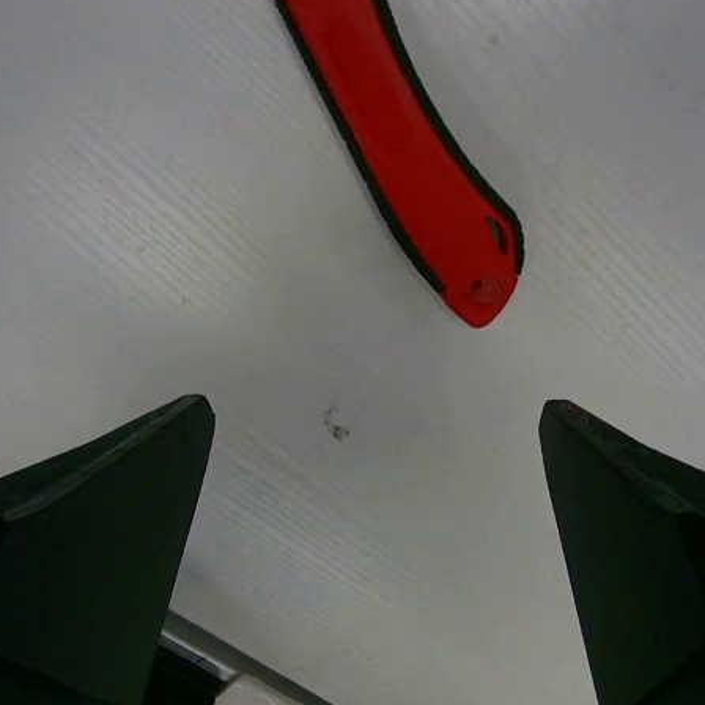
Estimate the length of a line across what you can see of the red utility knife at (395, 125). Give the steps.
Actual span ≈ 3.1 cm
Edge pixels: (351, 152), (431, 105)
Apparent span = sqrt((431 - 351)^2 + (152 - 105)^2) = 93 px
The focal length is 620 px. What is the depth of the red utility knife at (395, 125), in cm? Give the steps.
Distance = focal length * actual span / apparent span = 620 * 3.1 / 93 = 20.7 cm
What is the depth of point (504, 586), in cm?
30.8
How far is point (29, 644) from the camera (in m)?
0.077
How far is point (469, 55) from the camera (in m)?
0.208
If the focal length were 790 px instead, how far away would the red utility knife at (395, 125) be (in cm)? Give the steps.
Distance = focal length * actual span / apparent span = 790 * 3.1 / 93 = 26.3 cm
